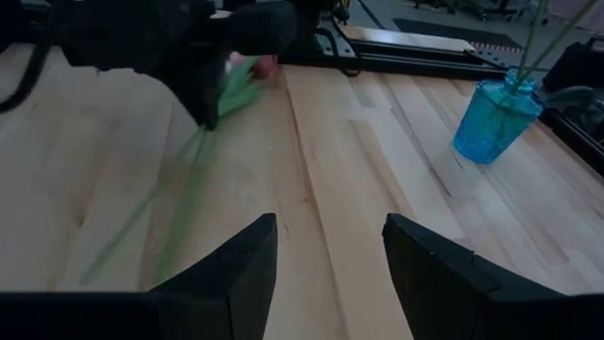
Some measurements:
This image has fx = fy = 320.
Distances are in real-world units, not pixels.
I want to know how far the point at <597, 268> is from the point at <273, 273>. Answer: 34.8 cm.
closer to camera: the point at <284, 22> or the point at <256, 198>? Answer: The point at <284, 22>.
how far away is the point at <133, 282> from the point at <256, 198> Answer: 11.3 cm.
